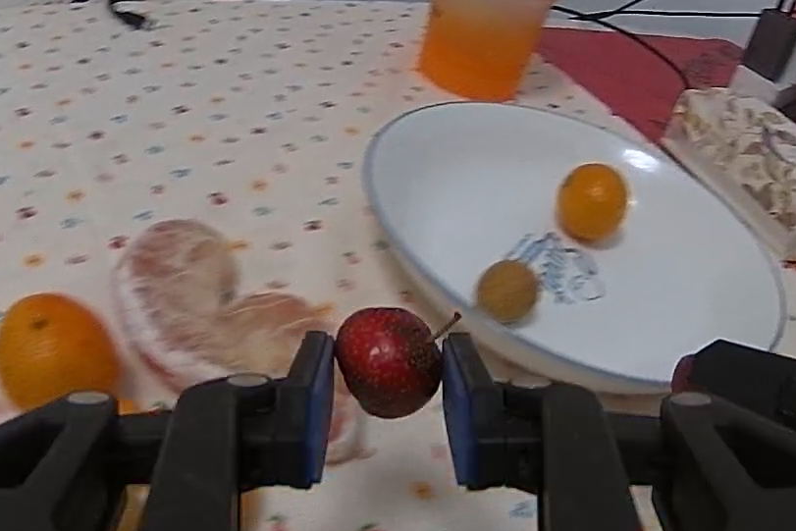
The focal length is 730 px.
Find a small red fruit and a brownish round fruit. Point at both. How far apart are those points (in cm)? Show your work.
Small red fruit: pixel (386, 351), depth ~ 14.2 cm
Brownish round fruit: pixel (505, 290), depth ~ 29.2 cm
Gap in the image plane ~ 4.9 cm
Depth gap = 29.2 - 14.2 = 15.0 cm
Straight-line distance = sqrt(gap in the image plane**2 + depth gap**2) = sqrt(4.9**2 + 15.0**2) = 15.8 cm
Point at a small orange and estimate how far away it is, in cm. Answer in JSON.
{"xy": [53, 346], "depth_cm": 19.9}
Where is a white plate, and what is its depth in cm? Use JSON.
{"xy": [461, 183], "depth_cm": 37.6}
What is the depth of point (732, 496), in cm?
6.6
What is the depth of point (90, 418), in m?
0.089
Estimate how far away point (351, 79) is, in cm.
48.1
